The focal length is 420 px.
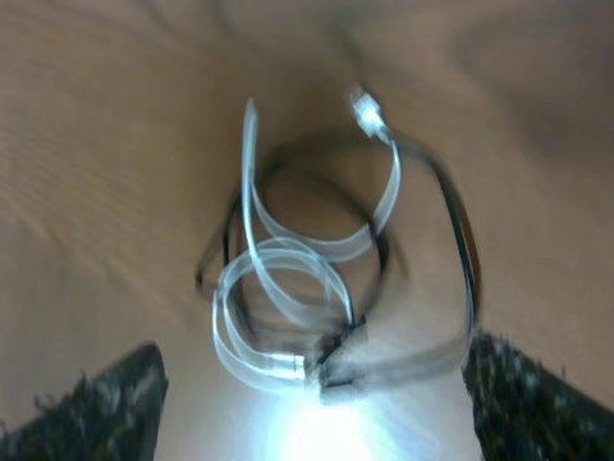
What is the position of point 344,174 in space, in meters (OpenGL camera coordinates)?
(0.026, 0.038, -0.287)

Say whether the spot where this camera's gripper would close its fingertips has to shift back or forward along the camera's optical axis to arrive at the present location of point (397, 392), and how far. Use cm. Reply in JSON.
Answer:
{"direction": "forward", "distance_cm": 17.2}

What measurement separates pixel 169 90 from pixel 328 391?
0.273 meters

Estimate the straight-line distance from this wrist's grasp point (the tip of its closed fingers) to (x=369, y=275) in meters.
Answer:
0.188

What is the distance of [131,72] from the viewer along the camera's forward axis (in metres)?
0.369

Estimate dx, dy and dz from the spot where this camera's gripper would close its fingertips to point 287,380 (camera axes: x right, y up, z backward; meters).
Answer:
(-0.013, -0.073, -0.202)

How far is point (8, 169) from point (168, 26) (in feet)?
0.776

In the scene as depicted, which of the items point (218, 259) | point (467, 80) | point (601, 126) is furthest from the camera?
point (218, 259)

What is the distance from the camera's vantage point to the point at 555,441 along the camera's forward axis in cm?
6.1

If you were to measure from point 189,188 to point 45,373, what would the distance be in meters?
0.238

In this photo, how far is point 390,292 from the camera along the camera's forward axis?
272mm

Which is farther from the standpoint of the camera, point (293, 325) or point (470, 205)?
point (293, 325)

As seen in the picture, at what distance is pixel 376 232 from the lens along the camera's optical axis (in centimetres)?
27.7

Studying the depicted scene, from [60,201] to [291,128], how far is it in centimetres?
24.8

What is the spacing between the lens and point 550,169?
0.240 metres

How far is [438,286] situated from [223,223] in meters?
0.165

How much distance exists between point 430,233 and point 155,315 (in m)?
0.231

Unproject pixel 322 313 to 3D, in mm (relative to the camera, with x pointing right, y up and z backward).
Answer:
(11, -57, -289)

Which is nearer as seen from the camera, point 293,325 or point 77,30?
point 293,325

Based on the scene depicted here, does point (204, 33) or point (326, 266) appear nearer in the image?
point (326, 266)

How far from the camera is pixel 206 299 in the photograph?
326 millimetres

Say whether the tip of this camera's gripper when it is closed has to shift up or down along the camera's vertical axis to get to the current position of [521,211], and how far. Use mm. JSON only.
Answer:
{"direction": "up", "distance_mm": 45}

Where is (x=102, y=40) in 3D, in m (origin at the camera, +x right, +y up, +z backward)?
(-0.191, 0.178, -0.384)

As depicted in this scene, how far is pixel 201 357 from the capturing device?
0.326m

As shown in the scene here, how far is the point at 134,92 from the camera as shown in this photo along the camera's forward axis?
0.366 m

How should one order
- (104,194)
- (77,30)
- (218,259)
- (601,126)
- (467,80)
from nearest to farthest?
(601,126) → (467,80) → (218,259) → (104,194) → (77,30)

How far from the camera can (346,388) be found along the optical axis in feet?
0.919
